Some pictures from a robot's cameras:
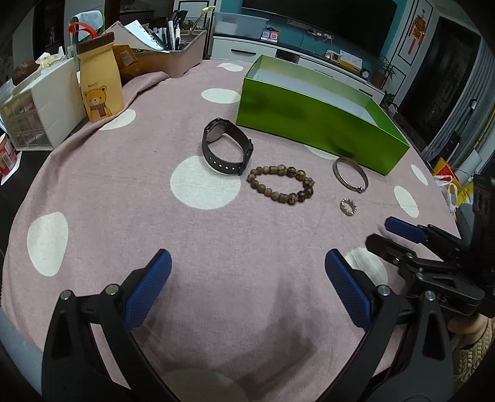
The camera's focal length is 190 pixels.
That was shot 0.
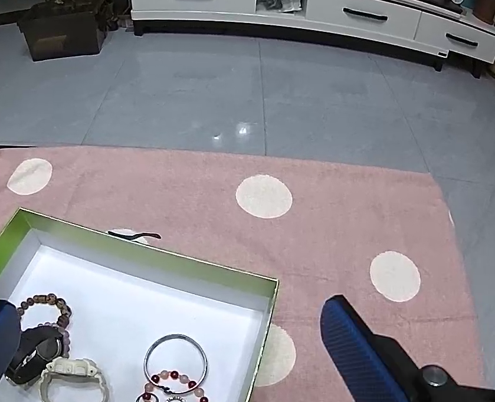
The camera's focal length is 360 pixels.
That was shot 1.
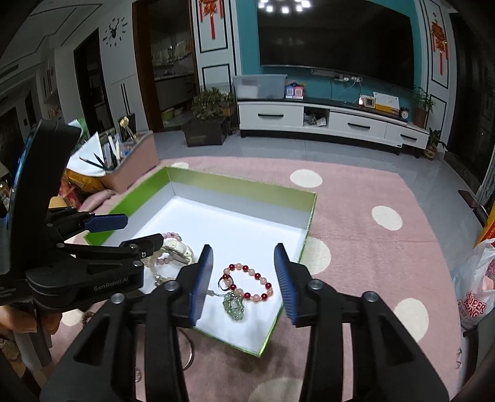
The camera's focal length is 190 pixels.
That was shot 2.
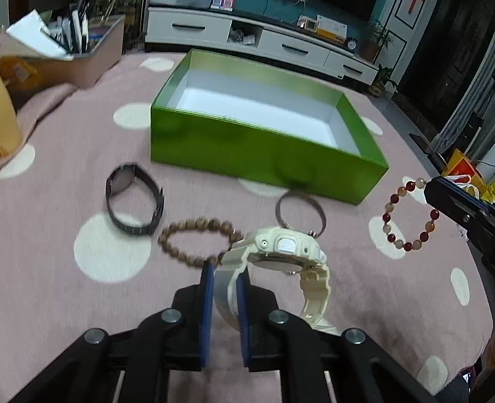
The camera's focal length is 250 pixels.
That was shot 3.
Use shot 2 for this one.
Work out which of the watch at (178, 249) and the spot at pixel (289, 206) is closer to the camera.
the watch at (178, 249)

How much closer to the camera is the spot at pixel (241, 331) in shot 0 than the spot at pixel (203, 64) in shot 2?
154.3 cm

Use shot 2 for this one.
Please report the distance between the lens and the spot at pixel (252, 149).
161.9 cm

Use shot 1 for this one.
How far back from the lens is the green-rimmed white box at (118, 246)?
32.8 cm

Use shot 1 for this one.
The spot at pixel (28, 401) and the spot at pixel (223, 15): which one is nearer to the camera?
the spot at pixel (28, 401)

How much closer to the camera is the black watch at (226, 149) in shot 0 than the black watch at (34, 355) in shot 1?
3.9 cm

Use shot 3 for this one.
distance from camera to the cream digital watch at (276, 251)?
11.4 cm

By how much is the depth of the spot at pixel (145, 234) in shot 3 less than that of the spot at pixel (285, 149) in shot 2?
136.2 cm

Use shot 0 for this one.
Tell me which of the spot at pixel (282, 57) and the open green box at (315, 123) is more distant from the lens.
the spot at pixel (282, 57)

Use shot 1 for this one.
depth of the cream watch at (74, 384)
28.9 cm

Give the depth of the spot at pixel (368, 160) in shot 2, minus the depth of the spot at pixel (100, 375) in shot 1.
110.0 cm

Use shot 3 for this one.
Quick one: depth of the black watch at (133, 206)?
22.5 cm

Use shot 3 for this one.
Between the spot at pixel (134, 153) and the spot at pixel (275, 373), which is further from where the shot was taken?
the spot at pixel (134, 153)

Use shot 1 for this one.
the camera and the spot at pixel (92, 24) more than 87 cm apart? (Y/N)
Y

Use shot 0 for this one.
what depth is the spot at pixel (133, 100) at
26.1 cm

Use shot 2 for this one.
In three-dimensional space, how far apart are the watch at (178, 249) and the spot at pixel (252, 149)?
149.1 cm

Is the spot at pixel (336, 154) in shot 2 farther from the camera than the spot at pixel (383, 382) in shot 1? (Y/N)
Y

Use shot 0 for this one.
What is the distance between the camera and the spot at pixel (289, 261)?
15.6 cm

